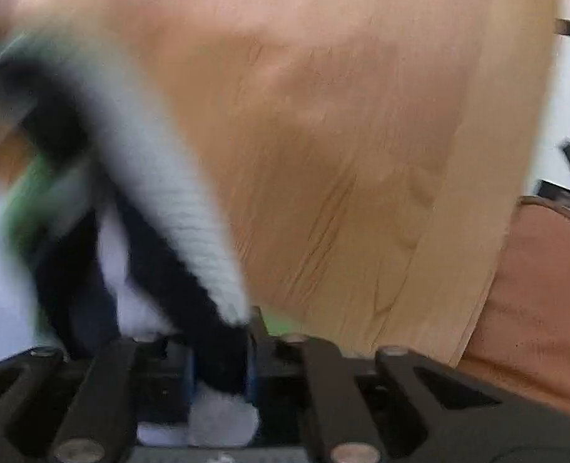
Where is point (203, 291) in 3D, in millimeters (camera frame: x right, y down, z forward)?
(-20, 15, 113)

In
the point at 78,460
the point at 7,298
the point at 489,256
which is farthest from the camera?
the point at 489,256

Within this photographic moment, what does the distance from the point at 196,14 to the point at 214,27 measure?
0.030m

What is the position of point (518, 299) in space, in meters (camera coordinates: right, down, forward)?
(0.309, 0.091, 0.551)

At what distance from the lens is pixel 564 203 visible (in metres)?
0.526

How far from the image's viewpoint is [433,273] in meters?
0.553

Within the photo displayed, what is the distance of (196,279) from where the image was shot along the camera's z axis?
113mm

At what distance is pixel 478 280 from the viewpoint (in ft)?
1.747

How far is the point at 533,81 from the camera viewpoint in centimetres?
43.0

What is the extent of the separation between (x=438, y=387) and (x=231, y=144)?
525 millimetres

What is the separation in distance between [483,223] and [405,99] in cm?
17.0

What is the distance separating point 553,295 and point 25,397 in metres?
0.621

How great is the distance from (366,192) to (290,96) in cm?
14.7

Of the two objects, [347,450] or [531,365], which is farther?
[531,365]

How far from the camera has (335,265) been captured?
58.6cm

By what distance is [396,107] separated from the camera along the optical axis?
511mm

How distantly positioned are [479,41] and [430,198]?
191 mm

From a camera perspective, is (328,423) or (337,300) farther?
(337,300)

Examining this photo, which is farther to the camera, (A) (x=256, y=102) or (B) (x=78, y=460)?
(A) (x=256, y=102)

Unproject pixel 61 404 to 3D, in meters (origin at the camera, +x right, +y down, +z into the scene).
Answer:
(-0.040, 0.032, 0.073)

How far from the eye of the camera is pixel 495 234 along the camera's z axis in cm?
51.0

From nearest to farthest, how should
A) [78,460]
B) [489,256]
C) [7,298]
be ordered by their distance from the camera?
[78,460], [7,298], [489,256]

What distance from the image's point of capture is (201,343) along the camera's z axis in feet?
0.363
